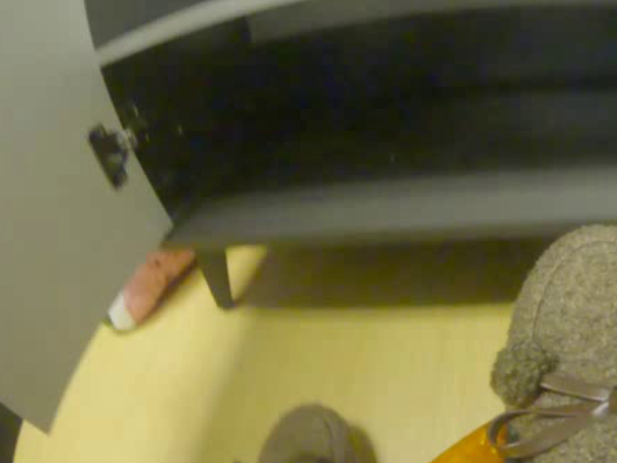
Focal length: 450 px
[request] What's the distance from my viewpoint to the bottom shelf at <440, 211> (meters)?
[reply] The camera is 0.32 meters from the bottom shelf at <440, 211>.
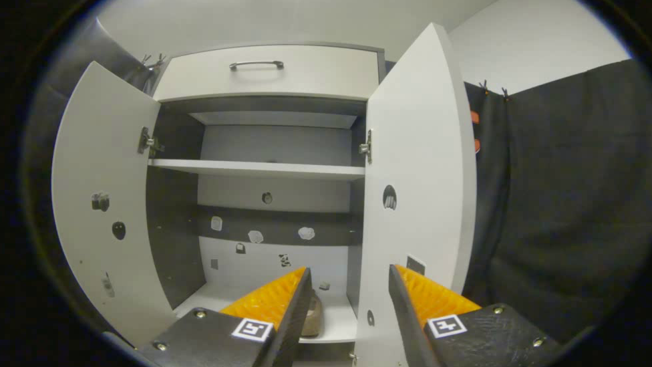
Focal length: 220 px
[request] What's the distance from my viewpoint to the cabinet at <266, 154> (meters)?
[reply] The camera is 0.63 meters from the cabinet at <266, 154>.
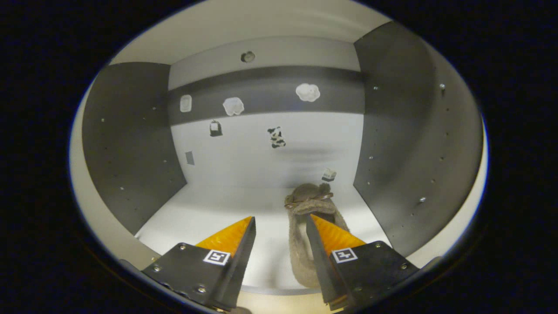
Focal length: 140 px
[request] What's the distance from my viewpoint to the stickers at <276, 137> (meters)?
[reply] The camera is 0.30 meters from the stickers at <276, 137>.
